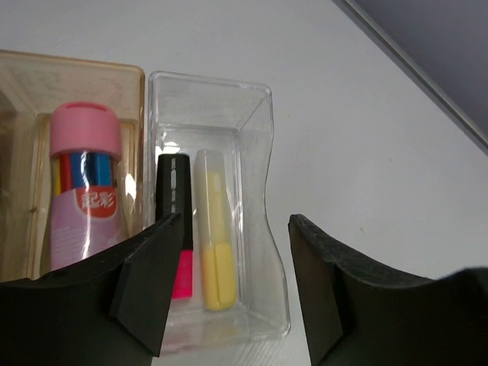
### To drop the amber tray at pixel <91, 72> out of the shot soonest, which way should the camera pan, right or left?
right

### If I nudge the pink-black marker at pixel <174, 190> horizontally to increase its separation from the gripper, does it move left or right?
left

